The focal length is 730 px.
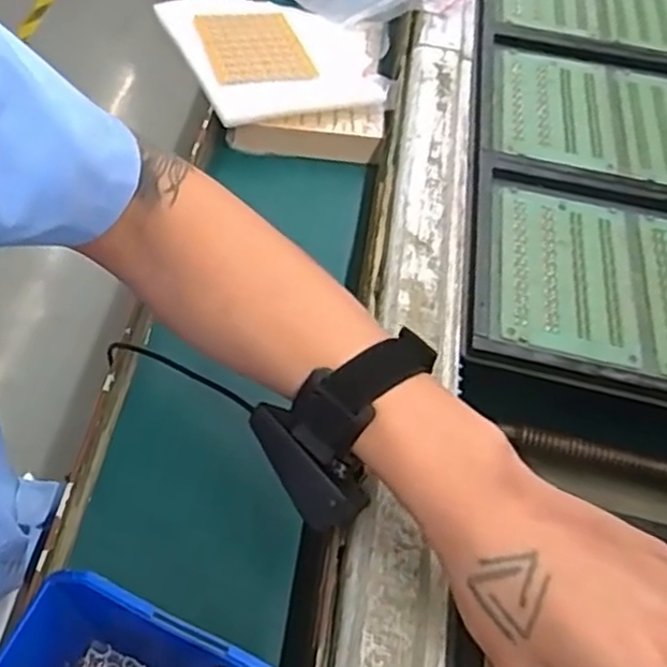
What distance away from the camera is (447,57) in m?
0.636

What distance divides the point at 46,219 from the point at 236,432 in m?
0.230

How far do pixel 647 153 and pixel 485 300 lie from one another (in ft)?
0.728

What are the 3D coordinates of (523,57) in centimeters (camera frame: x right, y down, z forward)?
(15.4, -23.5, 67.1)

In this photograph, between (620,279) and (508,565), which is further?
(620,279)

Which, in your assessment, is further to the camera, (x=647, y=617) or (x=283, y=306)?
(x=283, y=306)

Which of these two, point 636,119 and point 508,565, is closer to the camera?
point 508,565

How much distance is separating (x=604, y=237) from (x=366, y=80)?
0.232 meters

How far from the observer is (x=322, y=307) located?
1.155 ft

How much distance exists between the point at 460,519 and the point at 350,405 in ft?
0.213

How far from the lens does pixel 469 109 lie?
60.1 centimetres

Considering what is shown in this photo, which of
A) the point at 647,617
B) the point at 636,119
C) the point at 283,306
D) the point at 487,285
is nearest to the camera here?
the point at 647,617

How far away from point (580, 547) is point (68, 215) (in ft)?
0.846

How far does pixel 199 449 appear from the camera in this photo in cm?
49.2

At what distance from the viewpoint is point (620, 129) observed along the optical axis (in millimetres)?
636

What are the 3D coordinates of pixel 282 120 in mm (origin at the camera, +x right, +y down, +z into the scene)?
(-46, -174, 604)

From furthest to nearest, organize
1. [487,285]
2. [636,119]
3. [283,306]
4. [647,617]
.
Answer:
[636,119] > [487,285] > [283,306] > [647,617]

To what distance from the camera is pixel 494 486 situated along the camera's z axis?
1.062ft

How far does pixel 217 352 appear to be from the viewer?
1.219 feet

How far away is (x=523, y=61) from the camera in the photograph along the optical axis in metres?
0.669

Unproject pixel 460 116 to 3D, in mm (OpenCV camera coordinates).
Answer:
(91, -167, 595)

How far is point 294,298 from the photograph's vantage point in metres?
0.351
